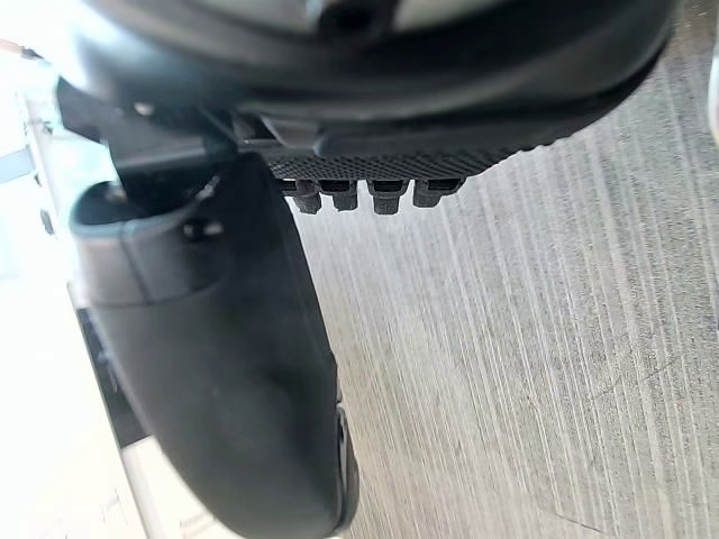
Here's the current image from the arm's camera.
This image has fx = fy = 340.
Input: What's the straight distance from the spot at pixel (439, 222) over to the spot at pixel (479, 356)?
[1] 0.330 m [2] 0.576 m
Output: [1]
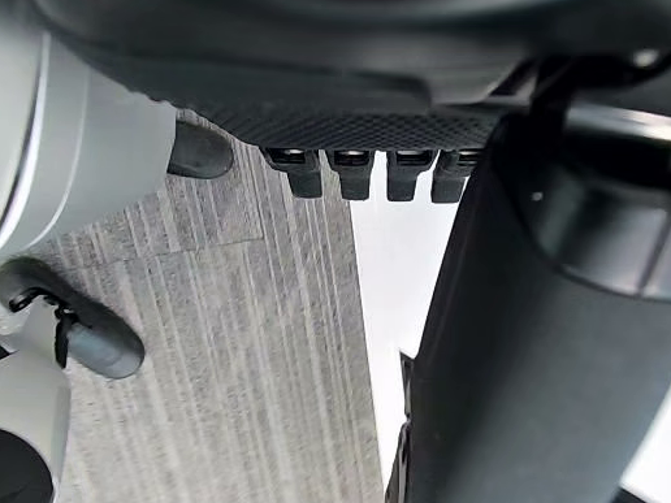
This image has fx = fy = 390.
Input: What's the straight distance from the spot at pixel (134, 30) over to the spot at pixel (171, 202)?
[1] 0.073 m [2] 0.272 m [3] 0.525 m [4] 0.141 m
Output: [3]
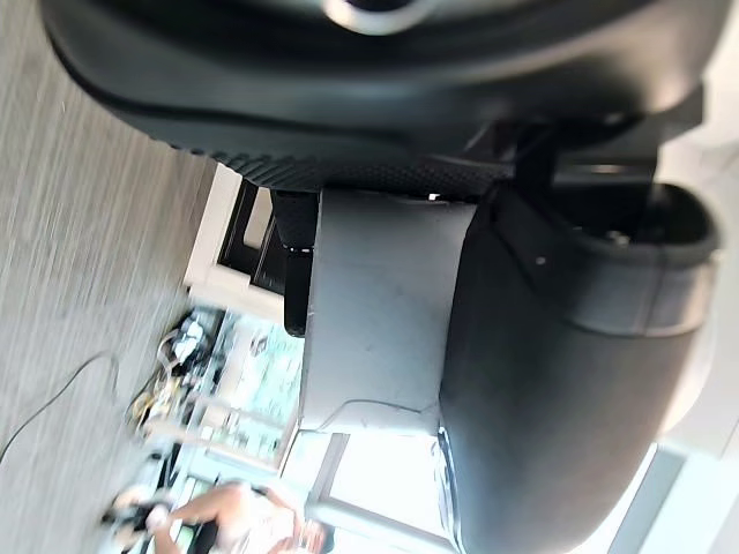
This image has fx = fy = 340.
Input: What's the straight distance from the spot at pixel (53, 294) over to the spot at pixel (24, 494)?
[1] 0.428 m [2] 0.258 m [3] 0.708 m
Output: [3]
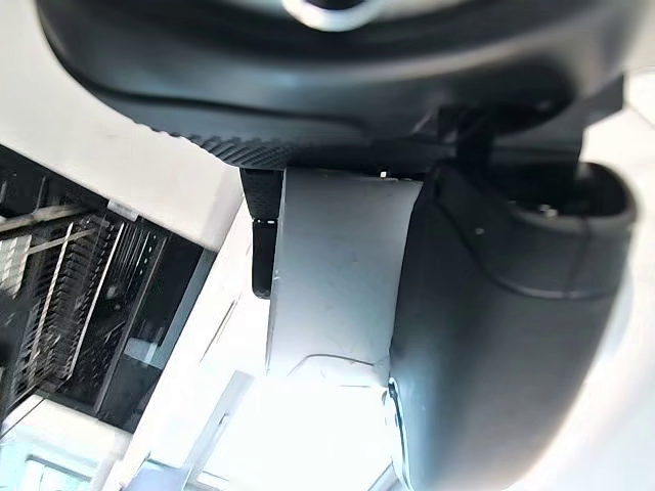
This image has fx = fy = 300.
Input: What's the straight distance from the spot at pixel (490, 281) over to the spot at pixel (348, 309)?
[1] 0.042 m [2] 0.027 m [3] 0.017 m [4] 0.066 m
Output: [1]
